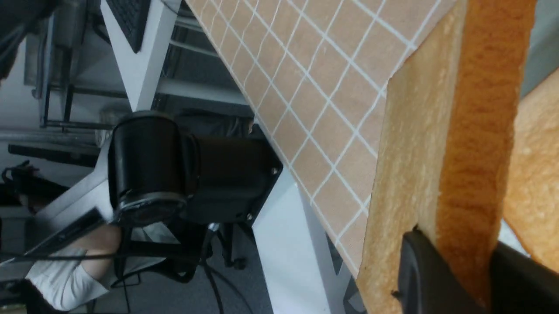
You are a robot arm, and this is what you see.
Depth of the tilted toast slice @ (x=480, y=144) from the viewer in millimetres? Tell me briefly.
It's about 88 mm away.

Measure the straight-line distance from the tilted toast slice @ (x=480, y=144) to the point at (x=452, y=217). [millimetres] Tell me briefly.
roughly 17 mm

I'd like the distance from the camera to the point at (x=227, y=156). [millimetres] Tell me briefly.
Depth: 400 mm.

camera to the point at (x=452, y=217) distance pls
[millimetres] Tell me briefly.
89 mm from the camera.

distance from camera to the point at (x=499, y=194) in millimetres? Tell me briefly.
It's 89 mm away.

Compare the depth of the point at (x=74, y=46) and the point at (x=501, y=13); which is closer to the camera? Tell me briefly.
The point at (x=501, y=13), I think.

